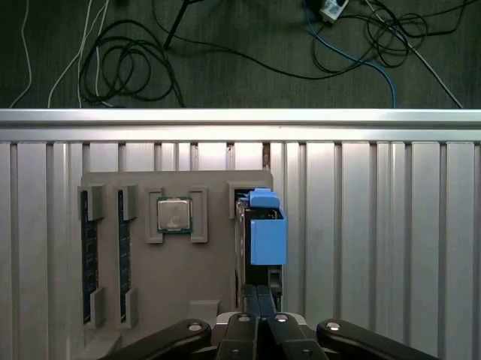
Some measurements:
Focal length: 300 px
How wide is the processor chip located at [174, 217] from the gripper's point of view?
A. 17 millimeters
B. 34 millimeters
B
